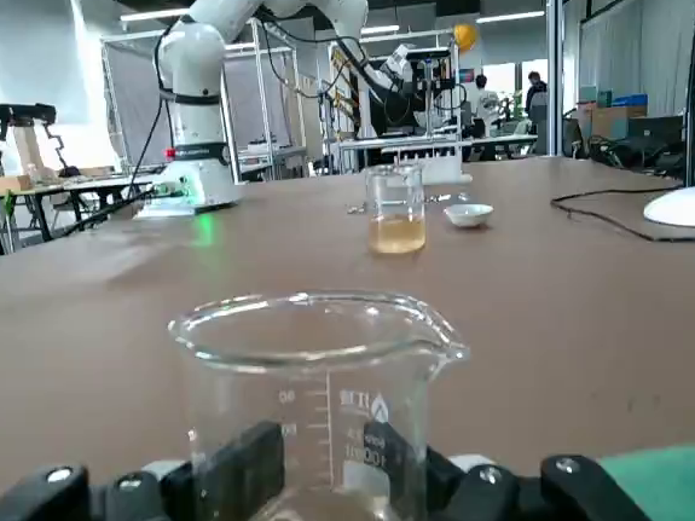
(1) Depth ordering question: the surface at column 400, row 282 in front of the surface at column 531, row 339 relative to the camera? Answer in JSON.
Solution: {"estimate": false}
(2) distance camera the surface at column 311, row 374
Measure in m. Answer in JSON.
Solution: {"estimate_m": 0.11}
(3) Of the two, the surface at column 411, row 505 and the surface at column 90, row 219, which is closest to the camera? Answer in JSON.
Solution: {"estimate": "surface at column 411, row 505"}
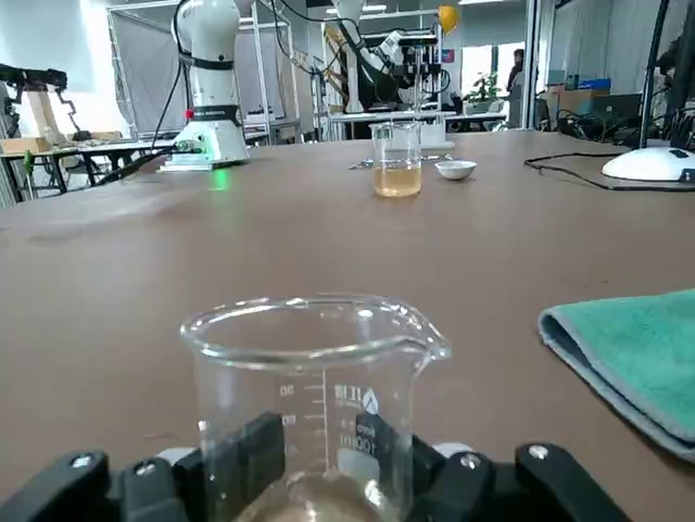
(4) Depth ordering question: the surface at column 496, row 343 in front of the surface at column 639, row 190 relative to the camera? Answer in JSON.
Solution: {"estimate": true}
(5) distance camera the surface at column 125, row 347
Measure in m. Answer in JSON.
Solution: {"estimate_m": 0.25}
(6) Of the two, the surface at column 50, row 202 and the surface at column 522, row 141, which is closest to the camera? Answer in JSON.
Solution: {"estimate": "surface at column 50, row 202"}
